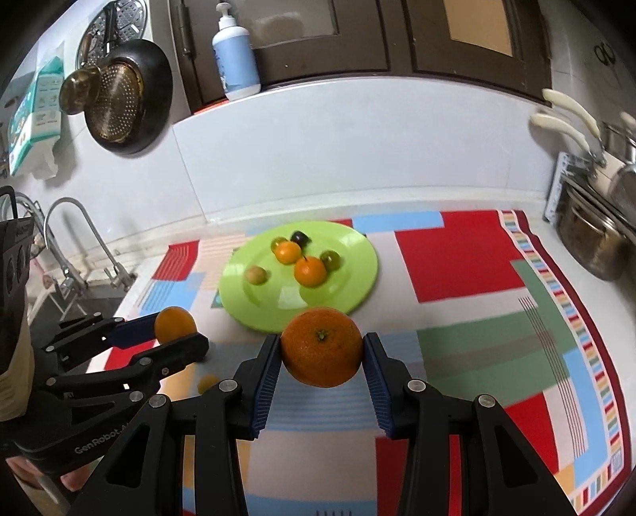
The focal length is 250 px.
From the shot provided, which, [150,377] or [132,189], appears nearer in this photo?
[150,377]

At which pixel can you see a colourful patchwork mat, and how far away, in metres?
(456, 254), 0.325 metres

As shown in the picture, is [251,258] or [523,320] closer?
[523,320]

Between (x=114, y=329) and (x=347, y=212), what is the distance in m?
0.36

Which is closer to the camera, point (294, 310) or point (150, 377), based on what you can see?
point (150, 377)

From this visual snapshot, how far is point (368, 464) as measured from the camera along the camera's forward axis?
146 millimetres

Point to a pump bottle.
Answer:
(234, 59)

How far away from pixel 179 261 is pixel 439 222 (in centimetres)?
47.9

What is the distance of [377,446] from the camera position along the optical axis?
15.7 centimetres

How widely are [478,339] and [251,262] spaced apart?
326 millimetres

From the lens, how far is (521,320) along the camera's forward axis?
216 millimetres

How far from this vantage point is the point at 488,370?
18.6 cm

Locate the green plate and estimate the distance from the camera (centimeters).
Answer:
(357,286), 28.9 centimeters

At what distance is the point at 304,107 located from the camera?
0.31 metres

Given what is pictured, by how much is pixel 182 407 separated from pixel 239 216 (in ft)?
1.32

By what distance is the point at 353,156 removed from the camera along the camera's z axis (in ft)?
1.19

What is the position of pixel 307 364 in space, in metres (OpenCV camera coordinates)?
(-0.005, 0.047, 0.101)

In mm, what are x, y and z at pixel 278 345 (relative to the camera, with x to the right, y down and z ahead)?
(-18, 41, 109)

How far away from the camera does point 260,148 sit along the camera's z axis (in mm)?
356

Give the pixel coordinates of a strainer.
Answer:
(118, 99)

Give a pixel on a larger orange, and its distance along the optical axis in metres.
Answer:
[323,347], 0.102 metres

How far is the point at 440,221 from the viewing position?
1.238ft

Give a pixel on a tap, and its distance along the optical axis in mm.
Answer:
[120,275], 405 mm
